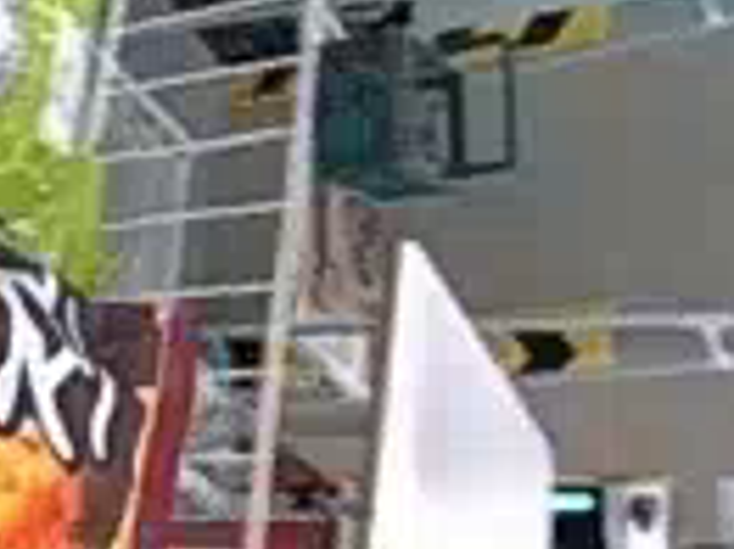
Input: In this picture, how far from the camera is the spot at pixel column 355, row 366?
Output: 180 centimeters
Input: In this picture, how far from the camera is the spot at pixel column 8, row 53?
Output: 31 centimeters
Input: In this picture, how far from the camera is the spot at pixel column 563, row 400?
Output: 217 centimeters
